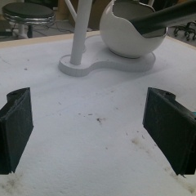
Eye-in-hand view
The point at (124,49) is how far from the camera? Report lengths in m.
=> 0.359
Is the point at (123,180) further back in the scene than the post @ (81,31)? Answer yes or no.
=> No.
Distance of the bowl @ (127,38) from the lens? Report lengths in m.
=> 0.339
